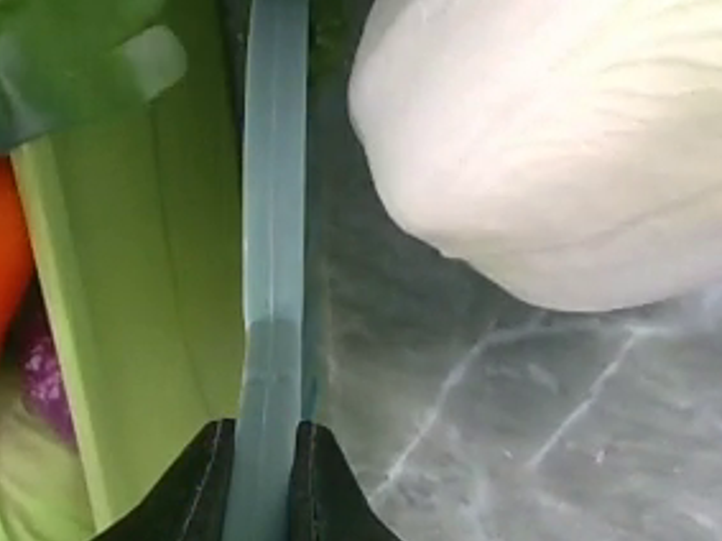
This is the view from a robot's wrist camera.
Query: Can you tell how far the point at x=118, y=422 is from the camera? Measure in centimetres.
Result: Its depth is about 26 cm.
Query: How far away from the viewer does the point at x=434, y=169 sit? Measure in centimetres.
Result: 15 cm, roughly.
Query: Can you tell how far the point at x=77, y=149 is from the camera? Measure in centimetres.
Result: About 22 cm.
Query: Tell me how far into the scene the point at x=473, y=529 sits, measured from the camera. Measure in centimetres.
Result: 29 cm from the camera.
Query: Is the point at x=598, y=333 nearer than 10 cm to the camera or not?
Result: No.
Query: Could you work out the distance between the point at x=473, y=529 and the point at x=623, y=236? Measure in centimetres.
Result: About 17 cm, straight-line.
